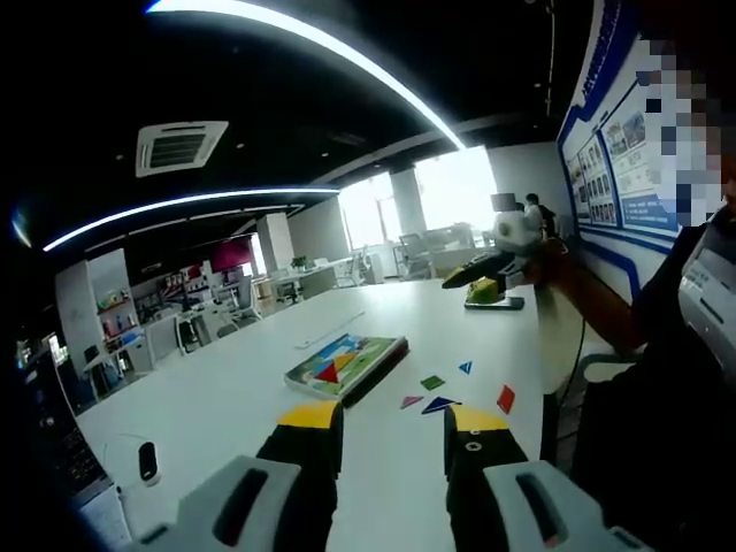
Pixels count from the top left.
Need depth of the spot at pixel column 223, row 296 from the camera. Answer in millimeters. I'd say 2820 millimeters.
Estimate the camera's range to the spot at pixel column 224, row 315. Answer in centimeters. Roughly 264.1 centimeters.
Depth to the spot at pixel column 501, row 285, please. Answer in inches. 12.7 inches, roughly.
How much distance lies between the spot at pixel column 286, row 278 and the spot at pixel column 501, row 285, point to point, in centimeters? Roughly 479.9 centimeters in a straight line.
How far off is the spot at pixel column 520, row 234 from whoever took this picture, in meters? 0.324 meters or so.
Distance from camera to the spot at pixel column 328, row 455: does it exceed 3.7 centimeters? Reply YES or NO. YES.
